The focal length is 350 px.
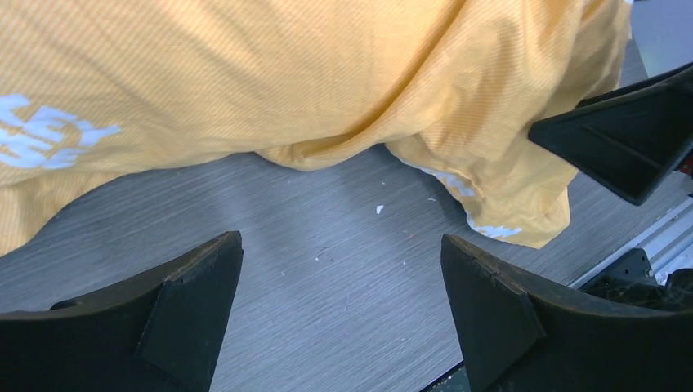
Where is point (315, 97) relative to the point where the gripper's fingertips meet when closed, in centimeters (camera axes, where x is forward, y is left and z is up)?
(7.2, 1.7, 8.1)

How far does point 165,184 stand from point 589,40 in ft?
1.127

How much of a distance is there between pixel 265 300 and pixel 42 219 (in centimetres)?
17.5

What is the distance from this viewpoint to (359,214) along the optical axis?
0.358 m

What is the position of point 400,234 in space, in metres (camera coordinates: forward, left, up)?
(0.372, -0.057, -0.038)

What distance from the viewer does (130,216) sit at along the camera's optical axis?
288 mm

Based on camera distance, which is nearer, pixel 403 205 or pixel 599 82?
pixel 599 82

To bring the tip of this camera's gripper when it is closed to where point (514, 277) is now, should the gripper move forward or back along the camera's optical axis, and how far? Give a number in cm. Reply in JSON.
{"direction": "back", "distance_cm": 5.5}

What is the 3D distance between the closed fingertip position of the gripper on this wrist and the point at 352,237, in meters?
0.205

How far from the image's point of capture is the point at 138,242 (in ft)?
0.946

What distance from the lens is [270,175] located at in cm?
33.1

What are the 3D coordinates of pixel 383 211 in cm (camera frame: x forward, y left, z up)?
(36.8, -3.9, -1.4)

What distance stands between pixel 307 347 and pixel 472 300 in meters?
0.253

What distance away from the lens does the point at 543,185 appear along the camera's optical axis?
35.3 centimetres

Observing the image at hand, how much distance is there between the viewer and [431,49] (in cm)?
21.9

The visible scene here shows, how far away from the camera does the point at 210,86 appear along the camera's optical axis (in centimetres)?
19.4

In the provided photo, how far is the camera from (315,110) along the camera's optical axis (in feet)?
0.752

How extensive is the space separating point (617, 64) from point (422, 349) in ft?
1.013

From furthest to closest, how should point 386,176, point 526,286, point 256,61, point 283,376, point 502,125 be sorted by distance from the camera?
point 386,176
point 283,376
point 502,125
point 256,61
point 526,286

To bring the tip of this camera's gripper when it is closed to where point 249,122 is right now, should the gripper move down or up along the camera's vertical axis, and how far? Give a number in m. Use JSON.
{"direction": "up", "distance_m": 0.066}

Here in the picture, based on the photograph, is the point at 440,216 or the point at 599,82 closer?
the point at 599,82

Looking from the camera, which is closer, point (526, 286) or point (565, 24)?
point (526, 286)

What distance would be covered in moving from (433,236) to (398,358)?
0.131 meters

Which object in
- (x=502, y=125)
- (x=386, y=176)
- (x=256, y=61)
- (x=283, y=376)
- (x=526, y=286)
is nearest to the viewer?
(x=526, y=286)

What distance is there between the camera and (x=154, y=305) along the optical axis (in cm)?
8.2

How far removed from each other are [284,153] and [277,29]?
13.0cm

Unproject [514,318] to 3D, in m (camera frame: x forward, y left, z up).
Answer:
(0.085, -0.041, -0.029)
